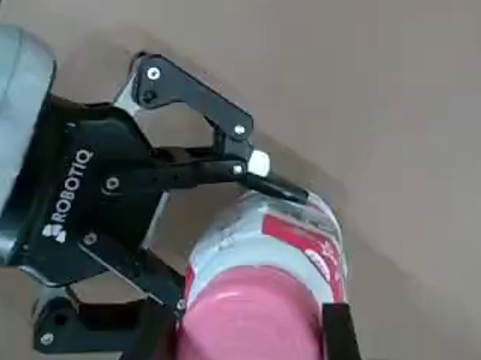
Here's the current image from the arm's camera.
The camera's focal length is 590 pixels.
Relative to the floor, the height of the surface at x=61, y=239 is 0.119 m.
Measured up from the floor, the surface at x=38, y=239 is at 0.124 m.
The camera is 0.347 m above the floor.
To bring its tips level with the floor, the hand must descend 0.190 m.
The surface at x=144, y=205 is 0.103 m above the floor.
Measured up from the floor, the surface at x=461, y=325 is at 0.000 m.
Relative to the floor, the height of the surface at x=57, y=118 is 0.128 m.
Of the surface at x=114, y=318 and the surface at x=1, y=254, the surface at x=114, y=318 is lower.
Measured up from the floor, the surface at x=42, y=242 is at 0.123 m.
